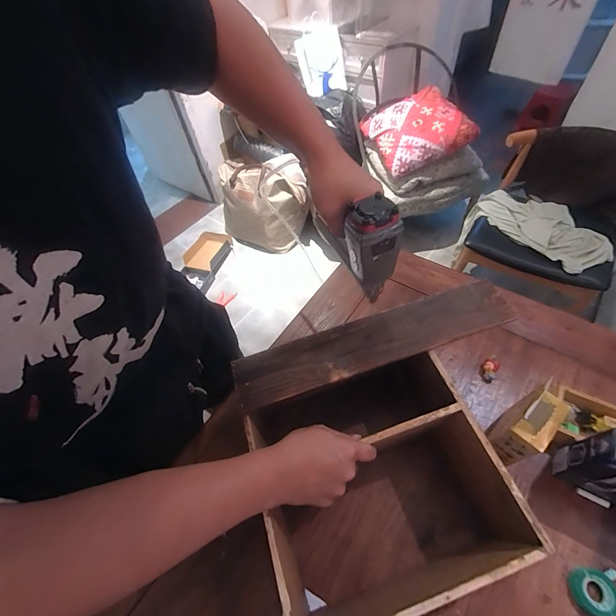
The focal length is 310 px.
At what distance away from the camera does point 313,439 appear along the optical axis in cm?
37.3

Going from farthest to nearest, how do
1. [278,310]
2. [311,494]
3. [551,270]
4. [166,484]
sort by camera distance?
[278,310]
[551,270]
[311,494]
[166,484]

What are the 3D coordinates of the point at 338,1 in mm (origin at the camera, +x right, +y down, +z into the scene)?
(161, -1626, 1631)

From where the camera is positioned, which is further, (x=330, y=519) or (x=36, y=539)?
(x=330, y=519)

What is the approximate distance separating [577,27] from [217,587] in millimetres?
2382

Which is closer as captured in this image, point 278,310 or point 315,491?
point 315,491

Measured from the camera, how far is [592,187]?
1169 millimetres

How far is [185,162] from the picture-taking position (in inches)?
81.41

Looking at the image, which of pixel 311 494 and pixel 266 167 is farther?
pixel 266 167

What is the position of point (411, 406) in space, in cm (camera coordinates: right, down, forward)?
(18.5, 17.7, 55.1)

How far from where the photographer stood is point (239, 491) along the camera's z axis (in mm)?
311

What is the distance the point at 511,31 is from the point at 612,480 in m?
2.17

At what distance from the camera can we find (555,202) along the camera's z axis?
1.25 metres

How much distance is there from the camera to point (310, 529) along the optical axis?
0.48 m

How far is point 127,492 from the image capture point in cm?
28.1

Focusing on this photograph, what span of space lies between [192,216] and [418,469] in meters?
2.19

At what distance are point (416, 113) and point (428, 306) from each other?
135.7 cm

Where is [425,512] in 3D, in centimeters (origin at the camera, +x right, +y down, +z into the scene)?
(18.6, 32.5, 48.7)

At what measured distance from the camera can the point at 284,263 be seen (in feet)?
6.24

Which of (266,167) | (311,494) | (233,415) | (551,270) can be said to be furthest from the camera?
(266,167)

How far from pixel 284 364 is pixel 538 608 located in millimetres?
477

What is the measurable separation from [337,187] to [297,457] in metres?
0.32

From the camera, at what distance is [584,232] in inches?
44.34
